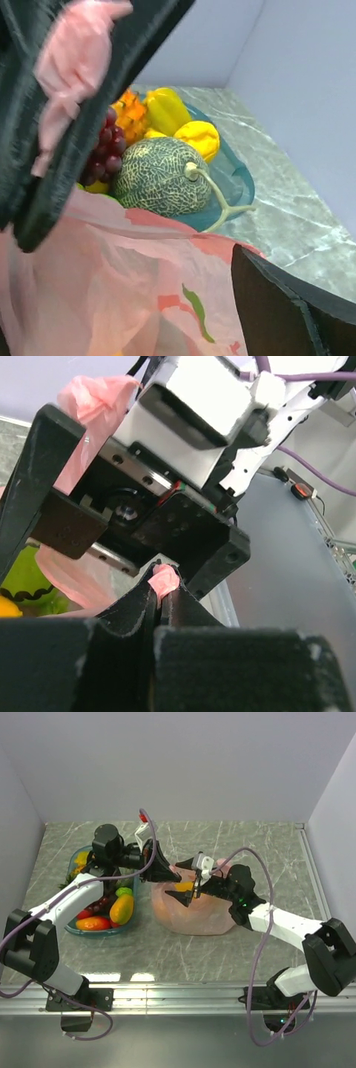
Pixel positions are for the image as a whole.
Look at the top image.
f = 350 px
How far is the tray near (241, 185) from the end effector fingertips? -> 333 millimeters
